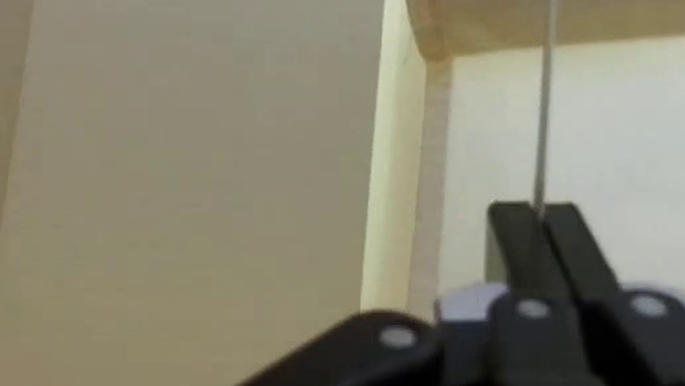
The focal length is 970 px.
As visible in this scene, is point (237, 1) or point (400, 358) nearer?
point (400, 358)

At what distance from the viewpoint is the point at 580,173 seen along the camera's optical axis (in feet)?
0.773

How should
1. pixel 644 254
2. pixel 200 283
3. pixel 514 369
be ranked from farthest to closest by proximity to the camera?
pixel 200 283 → pixel 644 254 → pixel 514 369

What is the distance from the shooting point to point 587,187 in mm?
234

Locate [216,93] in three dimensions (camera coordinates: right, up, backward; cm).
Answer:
(-3.8, 3.0, -29.6)

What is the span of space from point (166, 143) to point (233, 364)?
74 millimetres

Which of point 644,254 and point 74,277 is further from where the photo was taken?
point 74,277

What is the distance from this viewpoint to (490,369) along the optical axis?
112 mm

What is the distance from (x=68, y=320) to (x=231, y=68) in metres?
0.094

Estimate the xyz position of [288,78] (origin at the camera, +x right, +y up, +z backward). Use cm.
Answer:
(-1.6, 3.3, -28.3)

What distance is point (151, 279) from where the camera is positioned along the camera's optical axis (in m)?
0.294

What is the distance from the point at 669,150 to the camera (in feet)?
0.740

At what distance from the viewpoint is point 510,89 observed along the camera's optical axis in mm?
250

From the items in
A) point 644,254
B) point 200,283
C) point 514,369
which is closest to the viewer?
point 514,369

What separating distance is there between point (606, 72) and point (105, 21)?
0.577 ft

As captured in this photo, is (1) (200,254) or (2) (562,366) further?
(1) (200,254)

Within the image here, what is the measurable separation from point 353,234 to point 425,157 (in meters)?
0.028

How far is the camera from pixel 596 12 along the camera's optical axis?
23.3 cm

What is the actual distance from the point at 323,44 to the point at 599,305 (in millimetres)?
164

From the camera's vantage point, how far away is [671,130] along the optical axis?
8.90 inches

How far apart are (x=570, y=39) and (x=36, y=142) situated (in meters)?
0.189

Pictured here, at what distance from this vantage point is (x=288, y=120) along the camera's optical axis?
28.0 centimetres

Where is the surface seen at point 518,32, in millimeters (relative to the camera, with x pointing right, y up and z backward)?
(45, 41, -245)
